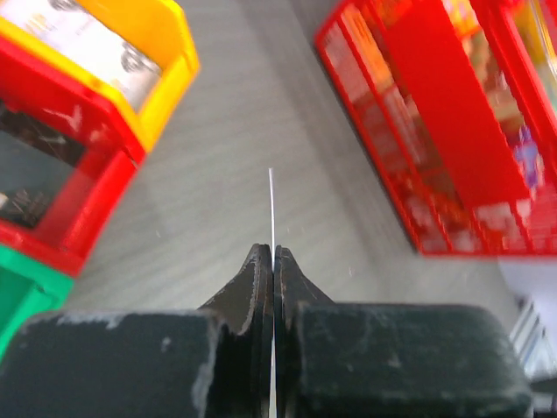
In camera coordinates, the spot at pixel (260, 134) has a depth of 17 in.
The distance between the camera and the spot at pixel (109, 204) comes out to 11 in.
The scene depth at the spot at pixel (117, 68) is 13 in.
